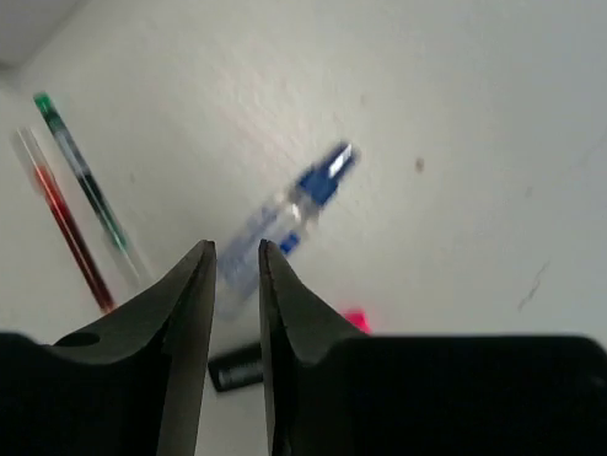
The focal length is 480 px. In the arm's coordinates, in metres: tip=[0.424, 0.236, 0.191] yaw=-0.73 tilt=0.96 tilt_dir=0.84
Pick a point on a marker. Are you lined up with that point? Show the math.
Marker: at (58, 129)
Where the gripper would land, going straight down: (248, 240)
Gap right in the image ≈ -0.123 m
Gap up in the image ≈ 0.071 m
Image right, in the arm's axes = (cos(yaw), sin(yaw)) = (cos(-0.73), sin(-0.73)) = (0.745, -0.667)
Image up, in the arm's axes = (-sin(yaw), cos(yaw)) = (0.667, 0.745)
Move = gap right × image right + gap up × image up = -0.123 × (0.745, -0.667) + 0.071 × (0.667, 0.745) = (-0.044, 0.135) m
Goal = tip + move = (0.424, 0.236) + (-0.044, 0.135) = (0.380, 0.371) m
Length of the move = √((-0.044)² + 0.135²) = 0.142 m
Lined up (within 0.02 m)? 0.142 ≥ 0.02, so no
